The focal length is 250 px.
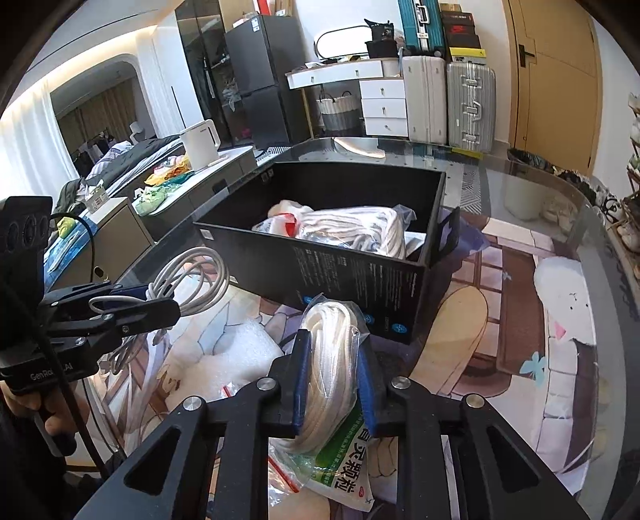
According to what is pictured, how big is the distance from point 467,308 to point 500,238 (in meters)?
0.110

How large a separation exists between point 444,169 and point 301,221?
32.9cm

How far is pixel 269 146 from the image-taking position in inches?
86.11

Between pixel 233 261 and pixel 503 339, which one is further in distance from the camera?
pixel 233 261

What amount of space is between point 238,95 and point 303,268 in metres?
2.740

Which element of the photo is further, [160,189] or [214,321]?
[160,189]

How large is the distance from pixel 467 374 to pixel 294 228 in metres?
0.172

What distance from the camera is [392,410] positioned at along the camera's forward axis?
0.070 meters

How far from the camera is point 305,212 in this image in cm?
22.7

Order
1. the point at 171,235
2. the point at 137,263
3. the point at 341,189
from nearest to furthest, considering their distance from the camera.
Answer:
1. the point at 341,189
2. the point at 137,263
3. the point at 171,235

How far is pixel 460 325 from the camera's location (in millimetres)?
160

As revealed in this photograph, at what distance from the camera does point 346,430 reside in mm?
106

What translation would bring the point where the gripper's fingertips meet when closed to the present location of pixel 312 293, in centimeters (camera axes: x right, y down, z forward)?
(-1.4, -2.5, 3.5)

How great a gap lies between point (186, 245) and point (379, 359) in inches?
12.91

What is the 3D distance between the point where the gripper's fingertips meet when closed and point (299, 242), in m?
0.059

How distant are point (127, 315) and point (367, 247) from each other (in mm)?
160

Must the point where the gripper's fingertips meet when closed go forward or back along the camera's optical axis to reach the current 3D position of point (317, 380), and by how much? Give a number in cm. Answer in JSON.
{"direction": "back", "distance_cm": 2.5}

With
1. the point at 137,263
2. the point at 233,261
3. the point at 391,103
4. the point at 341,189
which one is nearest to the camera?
the point at 233,261

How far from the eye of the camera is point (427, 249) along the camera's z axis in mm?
117

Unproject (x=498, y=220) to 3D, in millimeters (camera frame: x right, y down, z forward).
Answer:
(197, -67, 238)

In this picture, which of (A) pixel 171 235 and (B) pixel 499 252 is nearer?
(B) pixel 499 252

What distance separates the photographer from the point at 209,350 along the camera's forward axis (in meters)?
0.177

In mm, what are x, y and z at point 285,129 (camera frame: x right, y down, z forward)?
(-427, -1364, 1946)

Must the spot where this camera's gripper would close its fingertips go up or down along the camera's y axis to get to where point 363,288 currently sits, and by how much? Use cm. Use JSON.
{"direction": "up", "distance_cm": 3.0}

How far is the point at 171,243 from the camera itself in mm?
327

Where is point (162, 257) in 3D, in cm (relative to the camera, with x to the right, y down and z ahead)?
(-25.6, -3.1, 30.7)

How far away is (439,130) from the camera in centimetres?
141.8
